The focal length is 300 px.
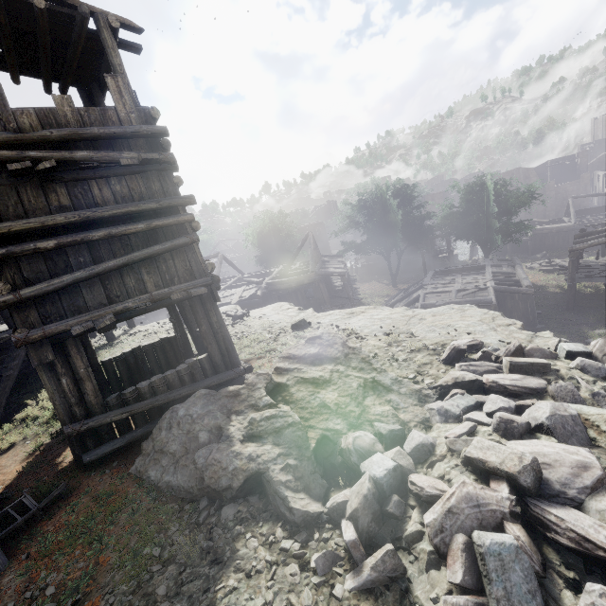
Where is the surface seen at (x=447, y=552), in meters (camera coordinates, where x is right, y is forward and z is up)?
(1.45, 3.04, -2.51)

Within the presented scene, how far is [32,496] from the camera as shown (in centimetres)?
541

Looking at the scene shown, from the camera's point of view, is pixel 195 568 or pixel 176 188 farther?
pixel 176 188

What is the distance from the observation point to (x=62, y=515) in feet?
16.7

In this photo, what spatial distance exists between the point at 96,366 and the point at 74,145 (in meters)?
6.02

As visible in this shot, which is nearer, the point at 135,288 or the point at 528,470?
the point at 528,470

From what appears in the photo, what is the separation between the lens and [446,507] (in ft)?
10.4

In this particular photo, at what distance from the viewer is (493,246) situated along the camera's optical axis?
28359 mm

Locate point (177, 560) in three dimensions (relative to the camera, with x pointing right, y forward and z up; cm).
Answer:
(-161, 388, -329)

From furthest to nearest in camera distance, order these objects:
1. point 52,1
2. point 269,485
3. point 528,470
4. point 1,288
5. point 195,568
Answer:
point 52,1 → point 1,288 → point 269,485 → point 195,568 → point 528,470

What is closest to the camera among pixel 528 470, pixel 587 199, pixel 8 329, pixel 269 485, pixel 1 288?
pixel 528 470

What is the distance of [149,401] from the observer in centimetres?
657

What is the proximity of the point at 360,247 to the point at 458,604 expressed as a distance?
35.6 meters

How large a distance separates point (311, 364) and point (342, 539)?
2.93 m

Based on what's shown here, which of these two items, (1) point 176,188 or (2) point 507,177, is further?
(2) point 507,177

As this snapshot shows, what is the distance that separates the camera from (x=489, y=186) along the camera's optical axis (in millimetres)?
28656

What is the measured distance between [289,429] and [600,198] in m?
97.9

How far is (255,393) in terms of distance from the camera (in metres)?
5.68

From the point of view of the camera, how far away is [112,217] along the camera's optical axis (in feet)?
20.0

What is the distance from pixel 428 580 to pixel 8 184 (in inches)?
328

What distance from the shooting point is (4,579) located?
4211 mm

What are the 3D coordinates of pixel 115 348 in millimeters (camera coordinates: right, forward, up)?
(-8815, 14211, -2154)

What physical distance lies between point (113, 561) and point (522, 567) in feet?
15.9
